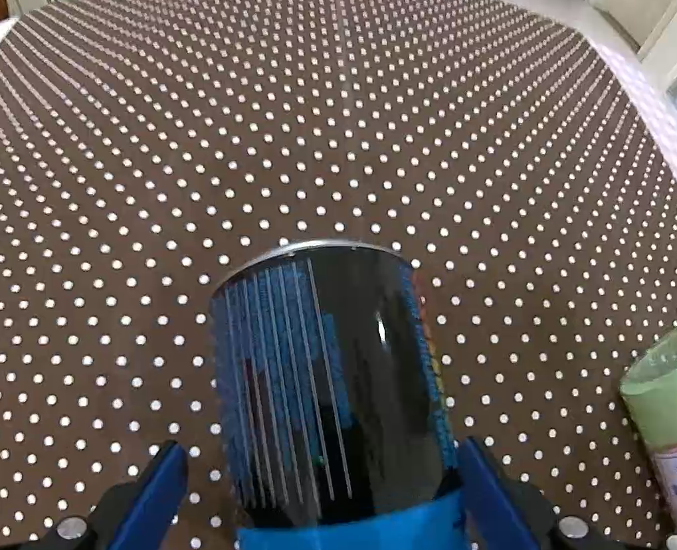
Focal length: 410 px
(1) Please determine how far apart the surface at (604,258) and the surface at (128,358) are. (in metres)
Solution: 0.220
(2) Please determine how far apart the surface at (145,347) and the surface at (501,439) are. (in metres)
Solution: 0.134
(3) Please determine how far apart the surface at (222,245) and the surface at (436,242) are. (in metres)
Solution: 0.085
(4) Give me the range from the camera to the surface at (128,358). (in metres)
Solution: 0.130
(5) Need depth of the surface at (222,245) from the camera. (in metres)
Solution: 0.154
